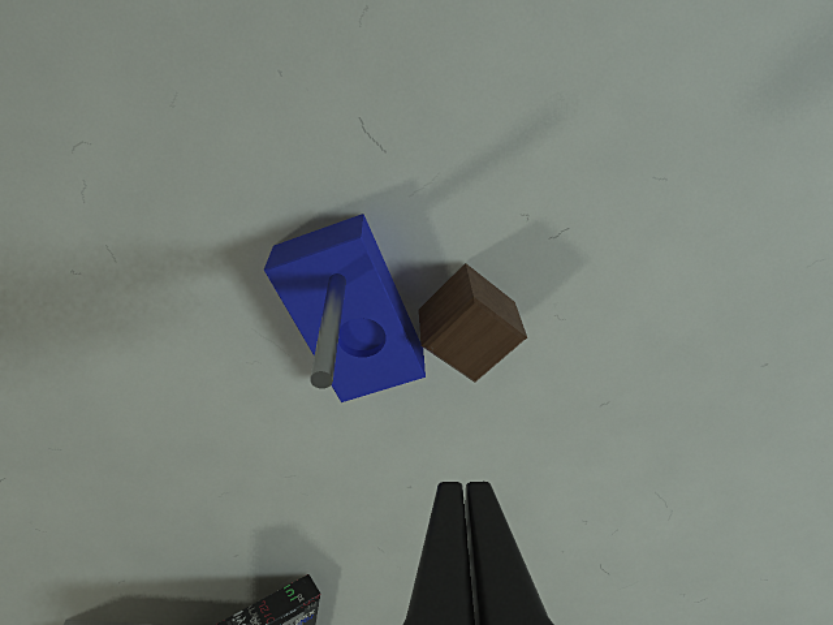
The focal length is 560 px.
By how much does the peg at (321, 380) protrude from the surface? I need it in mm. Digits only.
53

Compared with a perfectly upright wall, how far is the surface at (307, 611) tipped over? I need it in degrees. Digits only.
55

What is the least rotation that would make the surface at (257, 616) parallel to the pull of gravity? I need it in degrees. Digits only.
0

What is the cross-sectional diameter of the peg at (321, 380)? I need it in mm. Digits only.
6

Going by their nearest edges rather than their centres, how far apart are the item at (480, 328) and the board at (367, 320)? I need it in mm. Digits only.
5

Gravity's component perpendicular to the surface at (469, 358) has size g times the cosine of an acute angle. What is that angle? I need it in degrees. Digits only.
0

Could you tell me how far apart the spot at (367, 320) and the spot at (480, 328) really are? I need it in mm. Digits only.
42

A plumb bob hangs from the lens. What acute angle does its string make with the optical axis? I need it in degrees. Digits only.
33

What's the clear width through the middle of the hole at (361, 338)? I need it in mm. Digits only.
18

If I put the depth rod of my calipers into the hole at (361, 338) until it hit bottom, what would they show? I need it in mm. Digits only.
4

